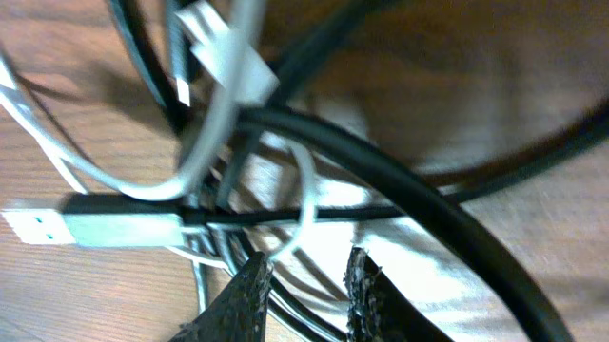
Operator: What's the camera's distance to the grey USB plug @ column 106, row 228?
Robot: Roughly 10 centimetres from the viewpoint.
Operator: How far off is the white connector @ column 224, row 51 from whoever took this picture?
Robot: Approximately 7 centimetres.
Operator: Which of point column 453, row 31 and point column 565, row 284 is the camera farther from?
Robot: Point column 565, row 284 is deeper.
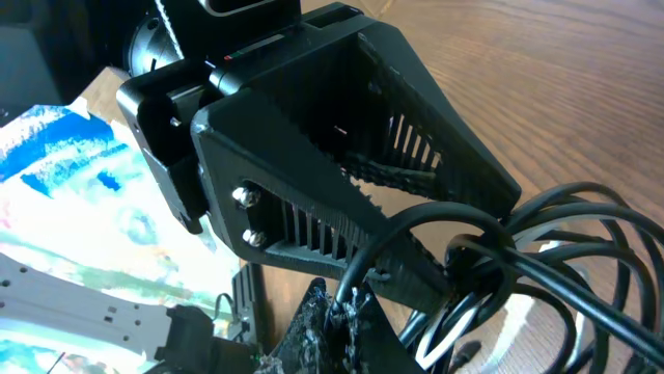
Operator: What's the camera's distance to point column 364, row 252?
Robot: Roughly 8 centimetres from the viewpoint.
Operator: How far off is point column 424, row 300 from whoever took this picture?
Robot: Approximately 9 centimetres.
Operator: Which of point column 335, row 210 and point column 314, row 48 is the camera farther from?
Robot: Point column 314, row 48 is deeper.
